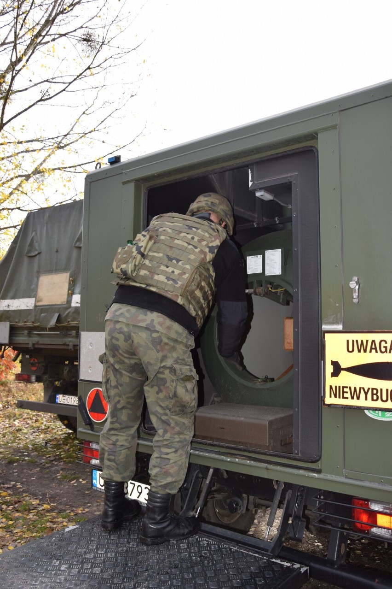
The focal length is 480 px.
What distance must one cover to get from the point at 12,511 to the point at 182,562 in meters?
2.71

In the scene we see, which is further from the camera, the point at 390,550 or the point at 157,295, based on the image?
the point at 390,550

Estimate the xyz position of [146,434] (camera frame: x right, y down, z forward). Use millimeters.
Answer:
(-304, 859, 2969)

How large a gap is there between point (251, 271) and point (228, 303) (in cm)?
81

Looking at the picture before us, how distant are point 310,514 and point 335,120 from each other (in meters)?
2.14

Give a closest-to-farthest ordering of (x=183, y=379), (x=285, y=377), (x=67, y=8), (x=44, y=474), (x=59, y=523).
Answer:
(x=183, y=379) < (x=285, y=377) < (x=59, y=523) < (x=44, y=474) < (x=67, y=8)

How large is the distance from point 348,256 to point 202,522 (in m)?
1.64

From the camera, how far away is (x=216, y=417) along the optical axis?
9.32ft

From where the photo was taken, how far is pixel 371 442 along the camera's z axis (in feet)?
6.73

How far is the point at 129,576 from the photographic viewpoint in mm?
2154

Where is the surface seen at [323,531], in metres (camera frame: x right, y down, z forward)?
(0.93, 1.73, 3.53)

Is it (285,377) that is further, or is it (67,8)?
(67,8)

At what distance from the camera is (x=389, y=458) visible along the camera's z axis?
6.56 feet

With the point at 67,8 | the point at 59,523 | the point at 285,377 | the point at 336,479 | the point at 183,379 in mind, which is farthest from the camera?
the point at 67,8

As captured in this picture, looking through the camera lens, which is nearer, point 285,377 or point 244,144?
point 244,144

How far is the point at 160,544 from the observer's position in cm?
246

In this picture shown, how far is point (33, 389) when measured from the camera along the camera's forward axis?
11.3 m

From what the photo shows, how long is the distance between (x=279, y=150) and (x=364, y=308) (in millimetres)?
965

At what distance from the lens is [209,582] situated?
6.88 ft

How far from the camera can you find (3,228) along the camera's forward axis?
11.1m

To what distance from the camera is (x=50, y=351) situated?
593 cm

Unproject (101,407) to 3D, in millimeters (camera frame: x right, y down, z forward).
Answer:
(-623, 741, 3180)

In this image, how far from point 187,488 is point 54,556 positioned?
0.78 meters
